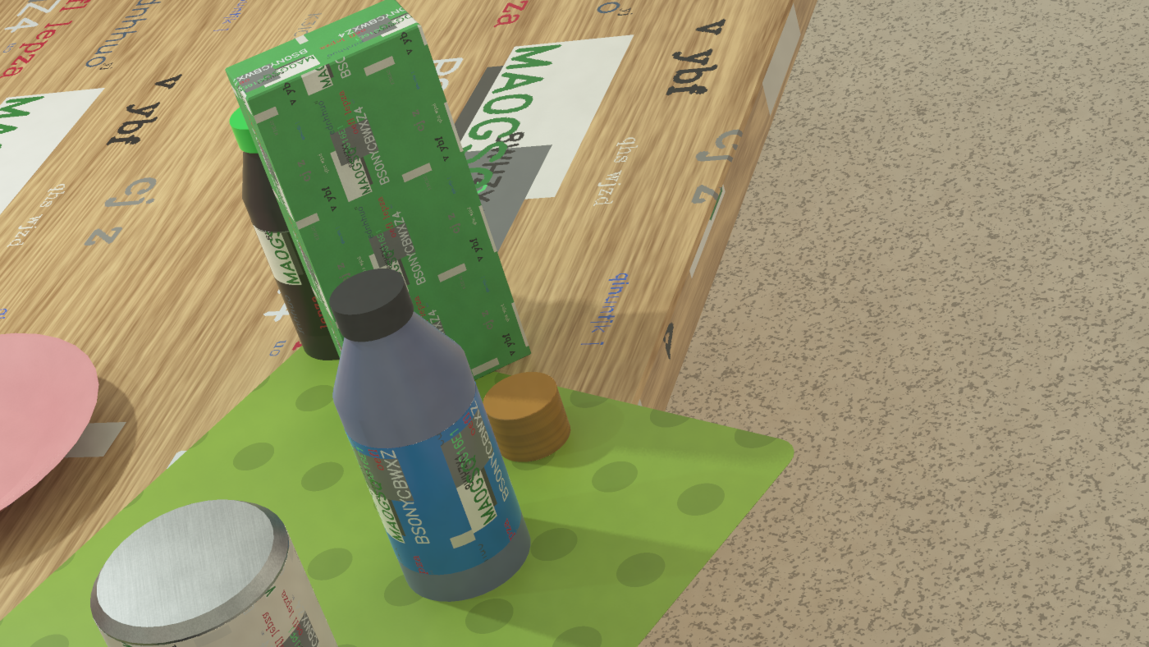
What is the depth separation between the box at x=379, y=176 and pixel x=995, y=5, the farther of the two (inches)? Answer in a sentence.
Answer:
The extra depth of pixel x=995, y=5 over the box at x=379, y=176 is 59.9 inches.
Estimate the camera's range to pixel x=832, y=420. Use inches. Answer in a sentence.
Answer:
The camera's distance to pixel x=832, y=420 comes out to 75.7 inches.
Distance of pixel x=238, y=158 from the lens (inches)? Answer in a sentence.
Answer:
The range from the camera to pixel x=238, y=158 is 49.4 inches.
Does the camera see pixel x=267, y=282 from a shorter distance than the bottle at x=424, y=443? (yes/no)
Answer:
No.
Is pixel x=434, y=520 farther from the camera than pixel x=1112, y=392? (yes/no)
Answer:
No.
